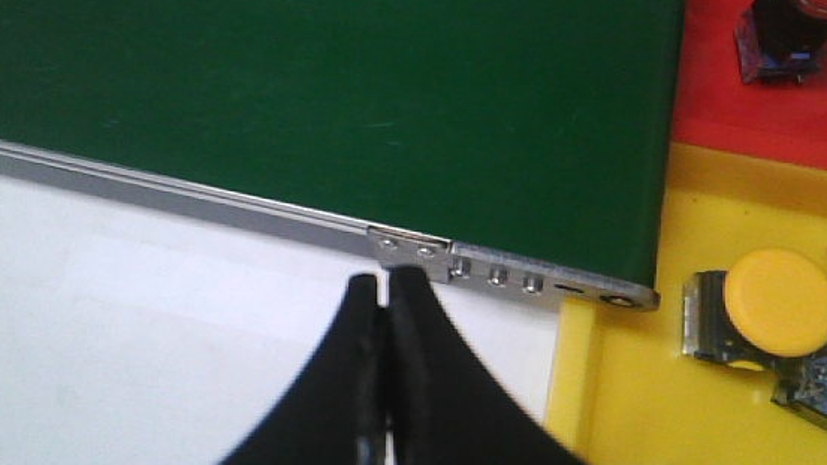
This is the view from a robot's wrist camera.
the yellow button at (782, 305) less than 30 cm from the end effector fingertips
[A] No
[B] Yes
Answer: [B] Yes
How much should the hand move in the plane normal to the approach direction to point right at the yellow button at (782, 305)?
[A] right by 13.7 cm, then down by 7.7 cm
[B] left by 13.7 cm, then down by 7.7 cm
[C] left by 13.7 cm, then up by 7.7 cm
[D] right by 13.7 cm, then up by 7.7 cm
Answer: [A] right by 13.7 cm, then down by 7.7 cm
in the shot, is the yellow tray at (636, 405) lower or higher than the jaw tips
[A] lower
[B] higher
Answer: [A] lower
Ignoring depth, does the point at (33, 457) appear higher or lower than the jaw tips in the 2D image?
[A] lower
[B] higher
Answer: [A] lower
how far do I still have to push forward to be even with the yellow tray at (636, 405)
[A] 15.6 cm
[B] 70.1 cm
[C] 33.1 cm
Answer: [A] 15.6 cm
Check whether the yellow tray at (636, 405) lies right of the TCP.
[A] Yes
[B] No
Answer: [A] Yes
